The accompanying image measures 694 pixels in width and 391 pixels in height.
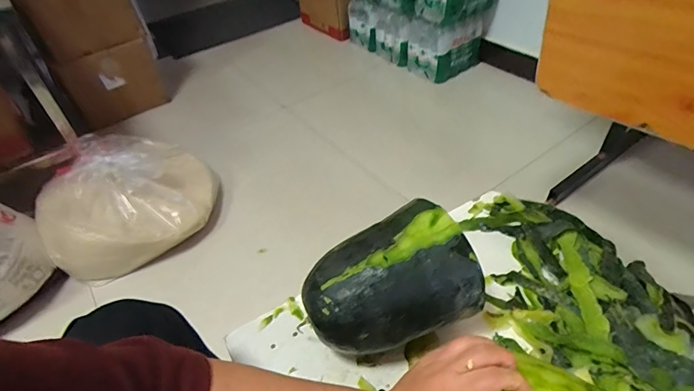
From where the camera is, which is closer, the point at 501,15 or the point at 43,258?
the point at 43,258

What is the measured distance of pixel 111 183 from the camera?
3.440 feet

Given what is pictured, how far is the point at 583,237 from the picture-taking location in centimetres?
64.4

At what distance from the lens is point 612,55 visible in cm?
65.8

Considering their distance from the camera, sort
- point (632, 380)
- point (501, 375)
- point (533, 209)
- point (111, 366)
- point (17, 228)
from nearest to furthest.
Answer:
point (111, 366), point (501, 375), point (632, 380), point (533, 209), point (17, 228)

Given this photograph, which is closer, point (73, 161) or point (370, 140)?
point (73, 161)

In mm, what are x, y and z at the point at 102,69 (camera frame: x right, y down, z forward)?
(-889, -457, 1488)

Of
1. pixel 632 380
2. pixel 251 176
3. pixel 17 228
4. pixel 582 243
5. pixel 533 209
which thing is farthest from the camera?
pixel 251 176

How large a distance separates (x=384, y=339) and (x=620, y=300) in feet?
1.124

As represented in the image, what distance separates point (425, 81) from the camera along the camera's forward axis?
5.210 feet

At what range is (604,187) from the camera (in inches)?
48.43

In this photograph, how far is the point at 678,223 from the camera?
3.786ft

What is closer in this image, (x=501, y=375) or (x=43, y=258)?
(x=501, y=375)

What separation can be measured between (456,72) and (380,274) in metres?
1.231

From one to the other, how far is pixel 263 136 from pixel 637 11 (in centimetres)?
123.3

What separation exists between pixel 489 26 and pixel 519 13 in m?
0.133

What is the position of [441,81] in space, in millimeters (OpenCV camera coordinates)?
(355, -428, 1532)

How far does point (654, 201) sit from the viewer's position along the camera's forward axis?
1186 mm

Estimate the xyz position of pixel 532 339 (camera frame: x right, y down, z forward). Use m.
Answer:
(0.258, 0.199, 0.568)

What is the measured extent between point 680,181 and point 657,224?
5.23 inches

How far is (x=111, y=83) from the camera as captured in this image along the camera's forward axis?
157.2cm

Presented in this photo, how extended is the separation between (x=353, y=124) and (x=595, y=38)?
1054mm

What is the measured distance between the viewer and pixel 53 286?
3.293ft
